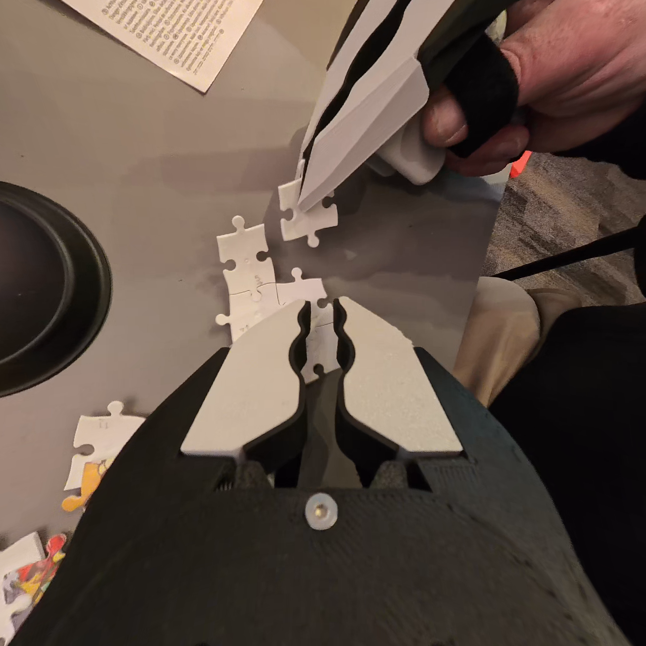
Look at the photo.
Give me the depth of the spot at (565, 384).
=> 17 centimetres
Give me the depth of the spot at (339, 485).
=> 15 centimetres
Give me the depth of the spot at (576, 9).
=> 10 centimetres
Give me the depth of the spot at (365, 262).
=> 17 centimetres
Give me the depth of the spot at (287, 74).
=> 16 centimetres
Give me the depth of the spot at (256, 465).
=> 6 centimetres
